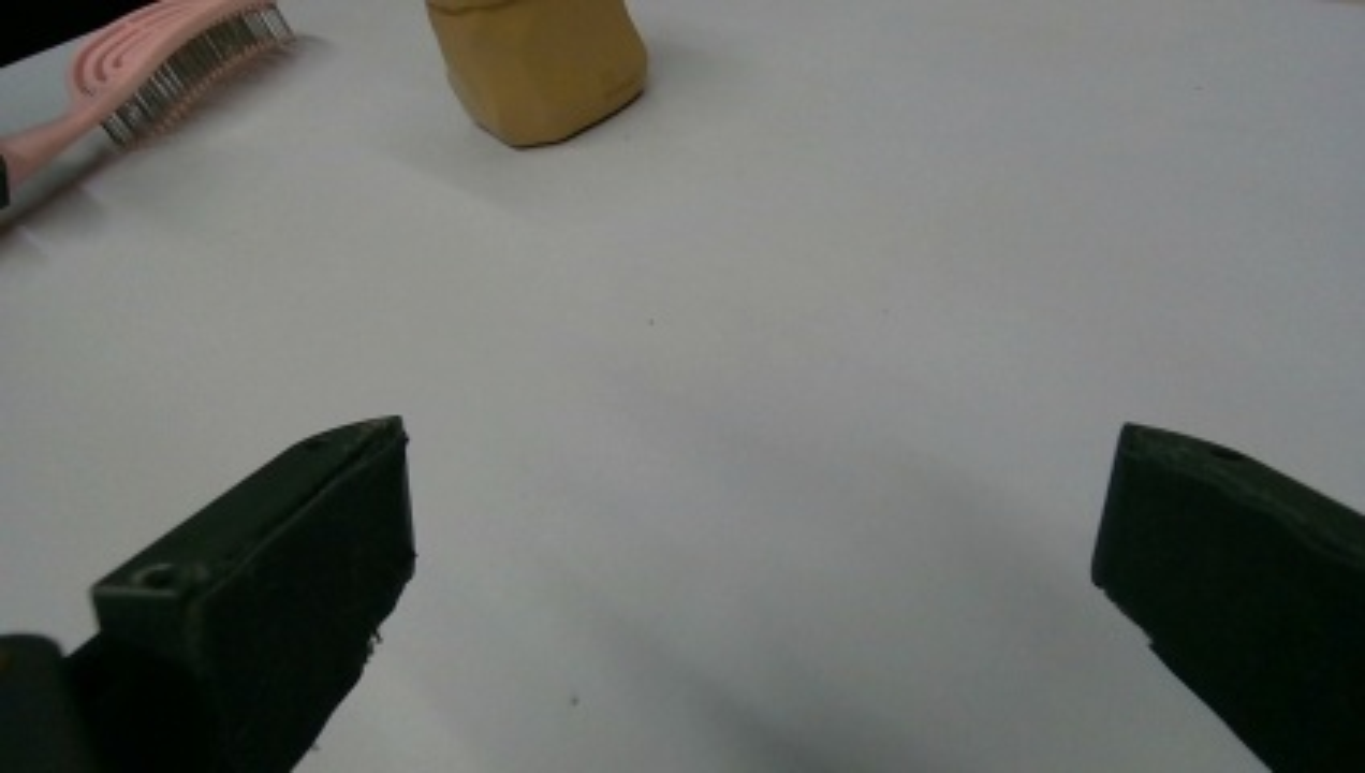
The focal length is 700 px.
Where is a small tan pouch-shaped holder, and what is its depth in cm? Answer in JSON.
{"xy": [548, 56], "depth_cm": 26.8}
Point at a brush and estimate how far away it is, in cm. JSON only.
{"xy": [149, 62], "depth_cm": 33.9}
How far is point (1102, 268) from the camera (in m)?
0.20
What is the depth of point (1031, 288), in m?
0.20
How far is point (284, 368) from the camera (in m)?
0.23
